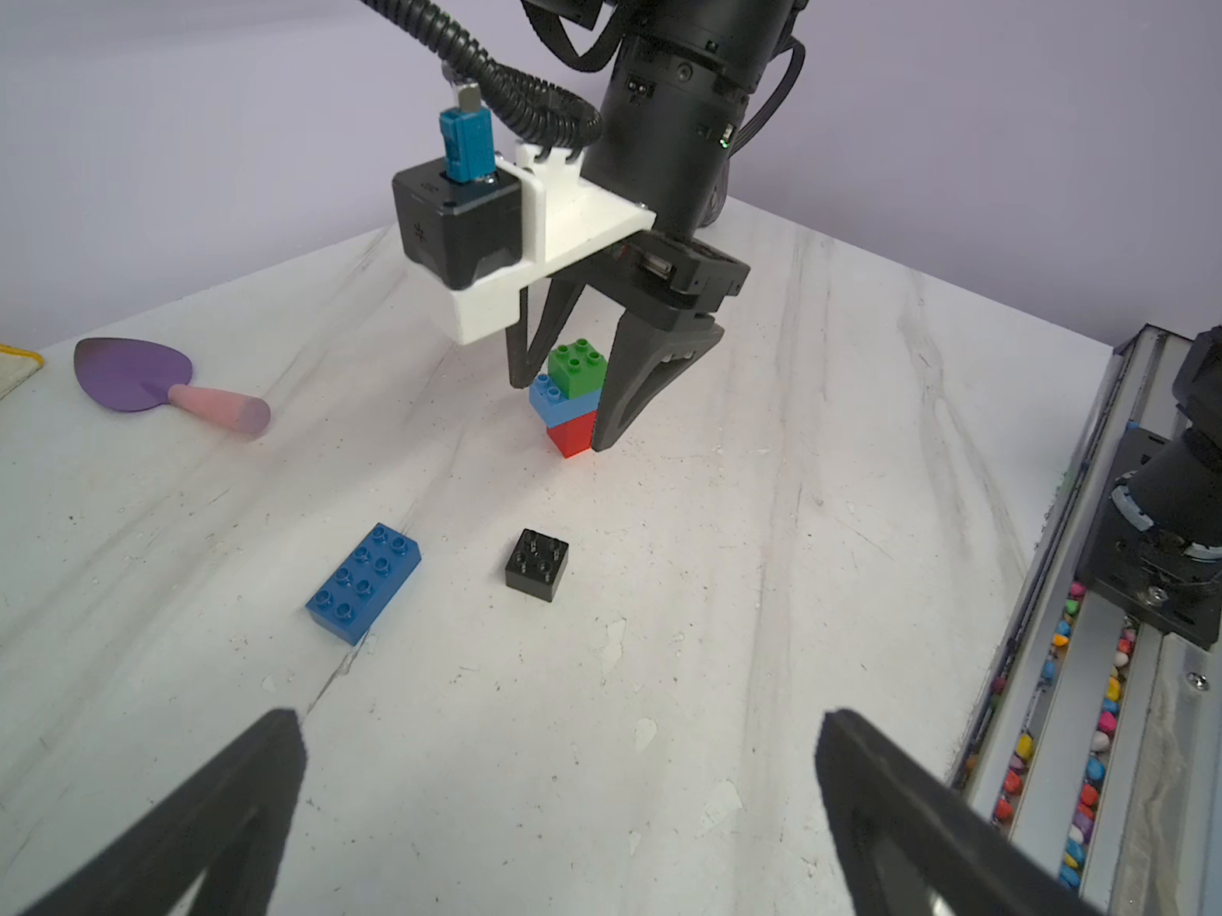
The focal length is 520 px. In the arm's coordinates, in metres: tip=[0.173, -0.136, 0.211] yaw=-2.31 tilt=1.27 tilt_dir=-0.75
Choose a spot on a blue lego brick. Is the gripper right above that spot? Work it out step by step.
Blue lego brick: pixel (359, 590)
Where the gripper would land: (559, 906)
Gap right in the picture: about -0.121 m
Gap up in the picture: about 0.134 m
Picture right, in the arm's axes = (cos(yaw), sin(yaw)) = (cos(-2.31), sin(-2.31)) = (-0.674, -0.739)
Picture up, in the arm's axes = (-sin(yaw), cos(yaw)) = (0.739, -0.674)
Move = gap right * picture right + gap up * picture up = -0.121 * (-0.674, -0.739) + 0.134 * (0.739, -0.674) = (0.181, -0.001) m
New position = tip + move = (0.173, -0.136) + (0.181, -0.001) = (0.354, -0.137) m
Length of the move = sqrt(0.181^2 + (-0.001)^2) = 0.181 m
Lined up (within 0.02 m)? 0.181 >= 0.02, so no
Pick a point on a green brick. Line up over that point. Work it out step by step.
Green brick: pixel (577, 366)
Where the gripper would land: (559, 906)
Gap right in the picture: about 0.009 m
Gap up in the picture: about 0.268 m
Picture right, in the arm's axes = (cos(yaw), sin(yaw)) = (cos(-2.31), sin(-2.31)) = (-0.674, -0.739)
Picture up, in the arm's axes = (-sin(yaw), cos(yaw)) = (0.739, -0.674)
Move = gap right * picture right + gap up * picture up = 0.009 * (-0.674, -0.739) + 0.268 * (0.739, -0.674) = (0.192, -0.187) m
New position = tip + move = (0.173, -0.136) + (0.192, -0.187) = (0.365, -0.323) m
Length of the move = sqrt(0.192^2 + (-0.187)^2) = 0.268 m
Lined up before the move (within 0.02 m)? 0.268 >= 0.02, so no
